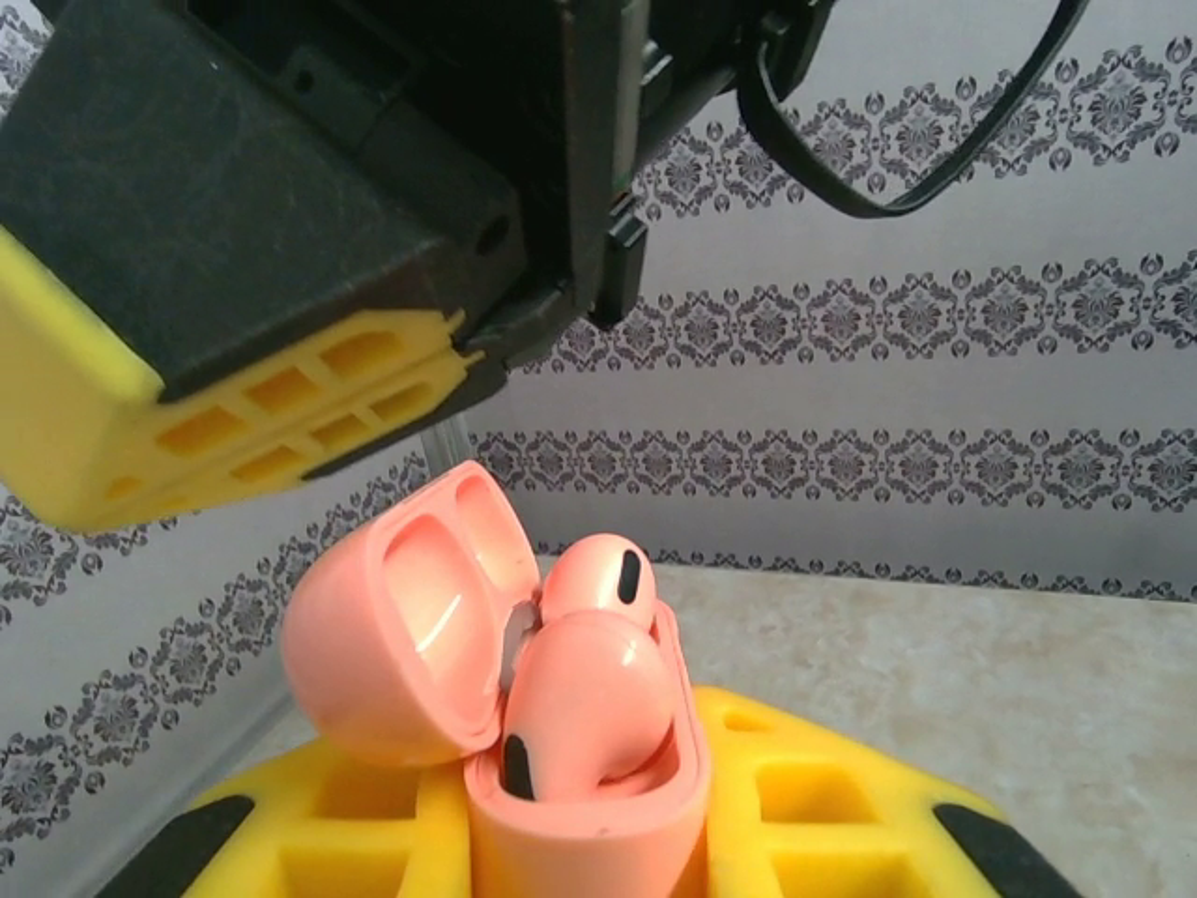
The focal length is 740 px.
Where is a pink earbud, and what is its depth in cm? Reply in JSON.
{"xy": [605, 571], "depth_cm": 9.0}
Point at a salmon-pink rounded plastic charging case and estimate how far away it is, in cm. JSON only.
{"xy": [397, 618], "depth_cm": 5.7}
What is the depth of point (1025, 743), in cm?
43.9
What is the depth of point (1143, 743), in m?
0.425
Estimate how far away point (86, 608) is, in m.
0.481
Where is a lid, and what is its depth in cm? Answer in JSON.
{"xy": [404, 693], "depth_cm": 5.4}
